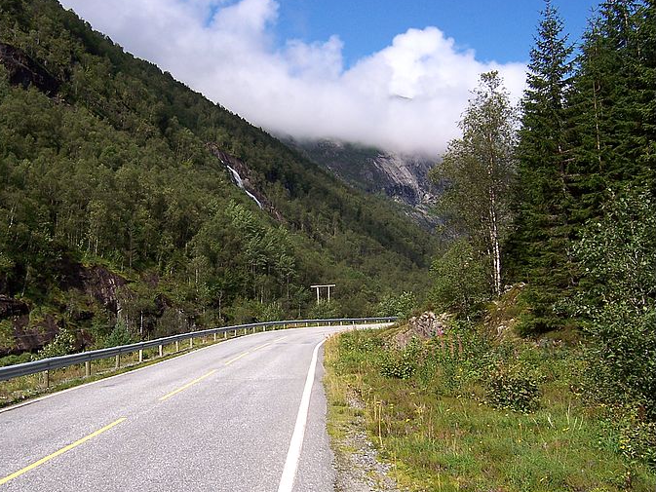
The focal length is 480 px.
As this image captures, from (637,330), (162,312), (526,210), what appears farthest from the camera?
(162,312)

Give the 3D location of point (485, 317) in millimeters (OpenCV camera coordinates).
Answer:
(7736, 3543, 23943)

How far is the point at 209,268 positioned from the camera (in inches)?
2914

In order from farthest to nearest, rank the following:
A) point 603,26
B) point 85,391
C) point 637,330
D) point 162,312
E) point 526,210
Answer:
1. point 162,312
2. point 603,26
3. point 526,210
4. point 85,391
5. point 637,330

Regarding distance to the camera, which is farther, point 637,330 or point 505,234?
point 505,234

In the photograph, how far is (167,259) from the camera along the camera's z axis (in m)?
74.2

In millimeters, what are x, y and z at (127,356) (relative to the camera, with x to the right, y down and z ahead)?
(-10355, 5679, 23605)

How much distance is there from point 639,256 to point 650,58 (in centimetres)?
1746

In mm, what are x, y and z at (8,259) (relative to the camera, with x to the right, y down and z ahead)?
(-34121, 1460, 48384)

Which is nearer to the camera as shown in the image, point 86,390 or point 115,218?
point 86,390

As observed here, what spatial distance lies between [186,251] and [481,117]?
60.3 m

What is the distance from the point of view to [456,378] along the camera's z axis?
469 inches

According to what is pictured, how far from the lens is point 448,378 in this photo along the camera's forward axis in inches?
477

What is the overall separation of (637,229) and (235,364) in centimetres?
1405

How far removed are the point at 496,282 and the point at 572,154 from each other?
790 centimetres

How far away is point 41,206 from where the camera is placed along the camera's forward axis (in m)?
60.2

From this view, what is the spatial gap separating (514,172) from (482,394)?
19.4 meters

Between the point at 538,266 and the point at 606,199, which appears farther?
the point at 538,266

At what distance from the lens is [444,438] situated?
7.32 metres

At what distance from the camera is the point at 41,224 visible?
5722 centimetres

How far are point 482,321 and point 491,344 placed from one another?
15.5ft

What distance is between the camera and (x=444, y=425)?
27.1ft

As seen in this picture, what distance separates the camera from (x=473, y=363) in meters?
12.8
